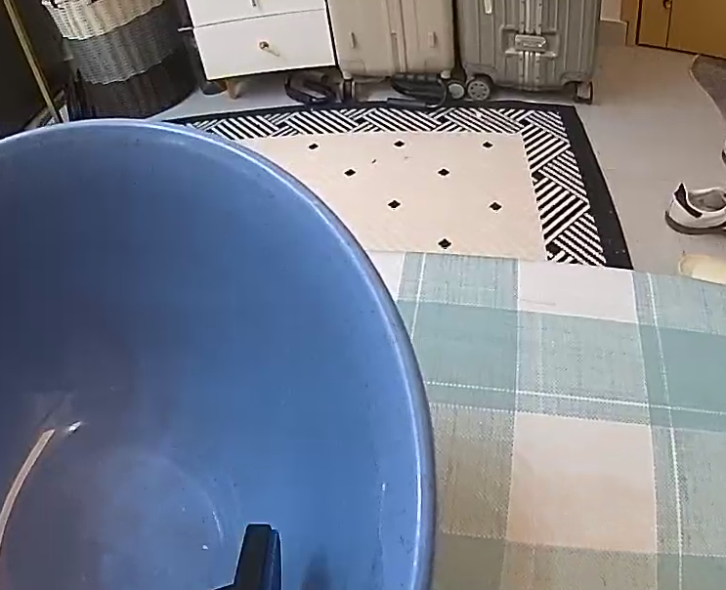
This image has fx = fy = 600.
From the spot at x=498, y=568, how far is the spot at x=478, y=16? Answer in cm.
~125.3 cm.
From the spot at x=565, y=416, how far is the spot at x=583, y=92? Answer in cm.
~124.4 cm.
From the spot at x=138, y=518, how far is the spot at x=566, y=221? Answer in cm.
~100.8 cm.
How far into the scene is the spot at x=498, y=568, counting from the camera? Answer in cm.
~23.2 cm.
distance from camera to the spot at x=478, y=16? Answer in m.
~1.221 m.
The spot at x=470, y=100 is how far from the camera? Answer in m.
~1.357 m.
